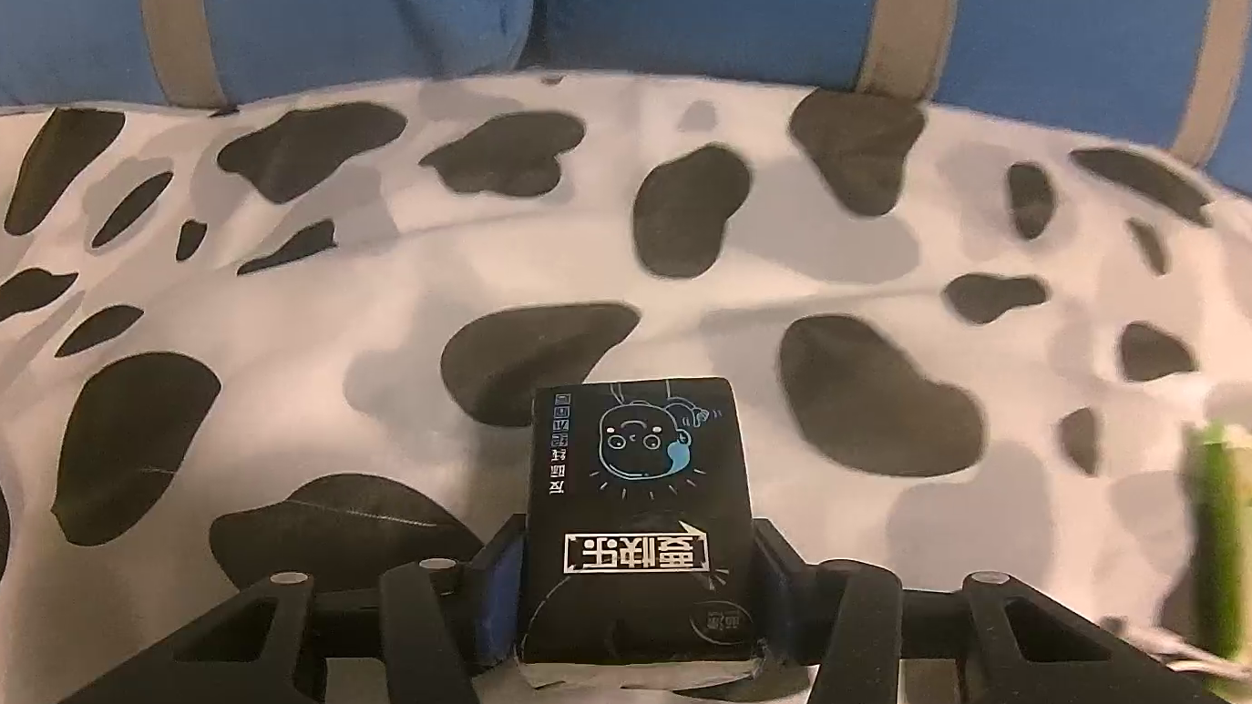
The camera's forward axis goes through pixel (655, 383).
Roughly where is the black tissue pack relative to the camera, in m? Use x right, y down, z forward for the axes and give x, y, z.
(0.000, 0.029, 0.129)
